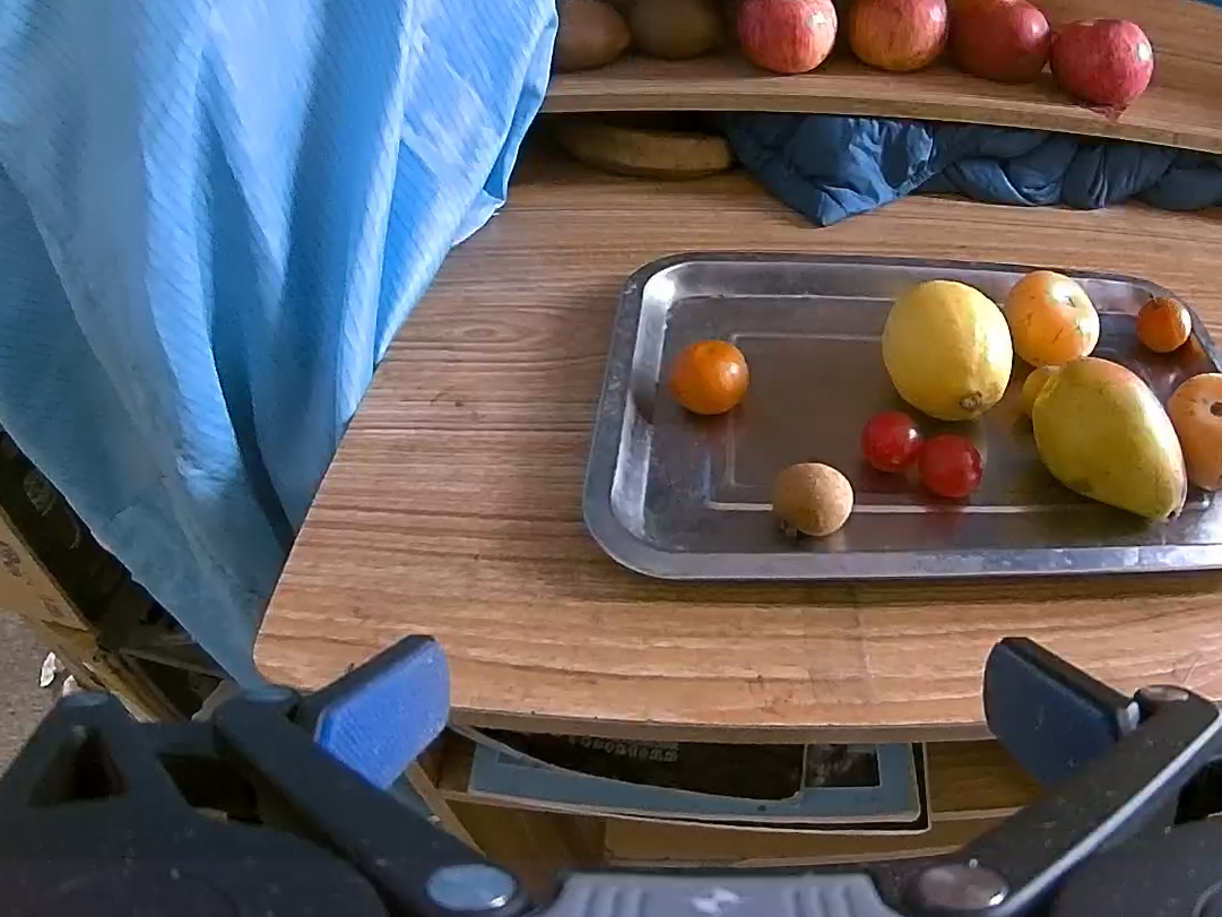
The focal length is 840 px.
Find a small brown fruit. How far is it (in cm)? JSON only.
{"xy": [812, 500], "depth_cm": 29.8}
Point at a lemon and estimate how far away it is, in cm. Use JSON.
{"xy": [947, 347], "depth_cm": 32.8}
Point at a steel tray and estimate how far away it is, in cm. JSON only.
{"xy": [676, 528], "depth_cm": 31.2}
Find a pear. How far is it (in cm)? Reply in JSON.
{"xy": [1106, 435], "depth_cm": 29.9}
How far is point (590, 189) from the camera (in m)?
0.511
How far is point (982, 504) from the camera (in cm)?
31.9
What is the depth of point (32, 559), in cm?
60.0
